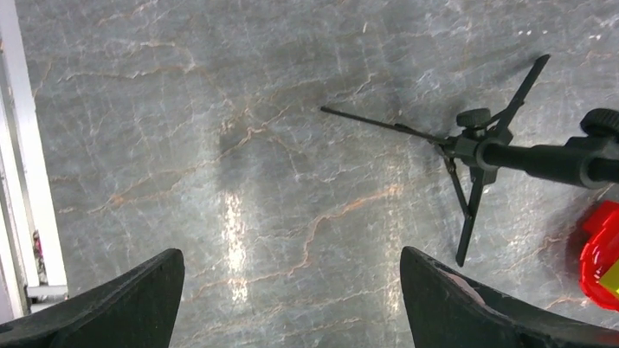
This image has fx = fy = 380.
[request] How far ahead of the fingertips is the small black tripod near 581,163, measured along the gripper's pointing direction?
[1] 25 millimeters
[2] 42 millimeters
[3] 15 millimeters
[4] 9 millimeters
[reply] [2]
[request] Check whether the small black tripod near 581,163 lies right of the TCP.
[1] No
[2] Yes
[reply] [2]
